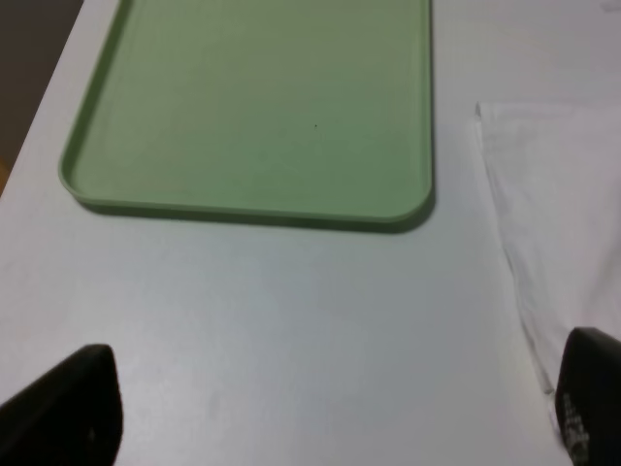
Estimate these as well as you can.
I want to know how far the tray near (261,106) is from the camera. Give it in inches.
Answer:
16.0
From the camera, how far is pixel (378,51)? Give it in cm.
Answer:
42.9
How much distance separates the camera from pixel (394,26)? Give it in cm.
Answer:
44.2
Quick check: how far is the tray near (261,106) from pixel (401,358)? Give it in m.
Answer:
0.196
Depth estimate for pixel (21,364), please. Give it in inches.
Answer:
12.7
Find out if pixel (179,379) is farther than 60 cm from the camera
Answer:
Nope.
